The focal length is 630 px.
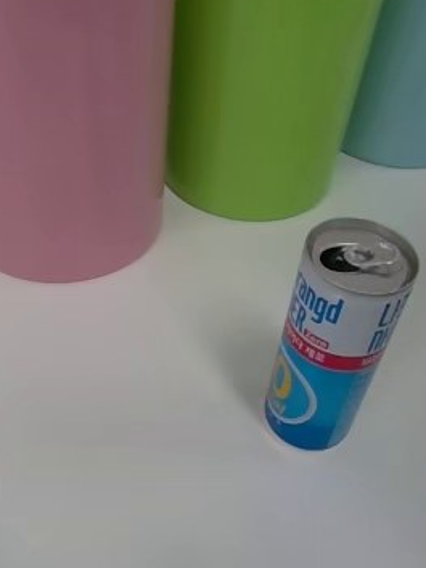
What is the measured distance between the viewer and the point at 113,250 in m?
0.438

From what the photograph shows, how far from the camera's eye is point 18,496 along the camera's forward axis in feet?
1.062

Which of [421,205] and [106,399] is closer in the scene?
[106,399]

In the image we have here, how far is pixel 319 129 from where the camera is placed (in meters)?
0.467

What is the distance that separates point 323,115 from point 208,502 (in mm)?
282

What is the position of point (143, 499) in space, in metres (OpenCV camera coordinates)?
(-0.036, 0.113, 0.326)

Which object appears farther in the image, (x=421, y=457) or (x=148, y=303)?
(x=148, y=303)

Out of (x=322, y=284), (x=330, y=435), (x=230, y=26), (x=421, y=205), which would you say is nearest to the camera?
(x=322, y=284)

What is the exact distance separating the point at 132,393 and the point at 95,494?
0.069 m

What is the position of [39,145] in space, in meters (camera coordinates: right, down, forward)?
(-0.099, -0.078, 0.361)

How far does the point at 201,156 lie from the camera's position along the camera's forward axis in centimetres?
48.2

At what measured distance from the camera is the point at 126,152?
39.3cm

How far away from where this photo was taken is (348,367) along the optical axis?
30.4 centimetres

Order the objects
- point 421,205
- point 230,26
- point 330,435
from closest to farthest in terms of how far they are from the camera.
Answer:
1. point 330,435
2. point 230,26
3. point 421,205

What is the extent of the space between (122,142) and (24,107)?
6.4 centimetres

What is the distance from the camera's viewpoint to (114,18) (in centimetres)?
32.6

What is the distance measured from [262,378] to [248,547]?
111mm

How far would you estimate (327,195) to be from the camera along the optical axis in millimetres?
543

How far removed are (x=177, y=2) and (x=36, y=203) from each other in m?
0.160

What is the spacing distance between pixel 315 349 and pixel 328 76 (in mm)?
218

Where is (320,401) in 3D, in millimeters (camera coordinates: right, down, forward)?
(55, 61, 324)

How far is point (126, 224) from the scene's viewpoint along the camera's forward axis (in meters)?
0.433

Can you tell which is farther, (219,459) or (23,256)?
(23,256)
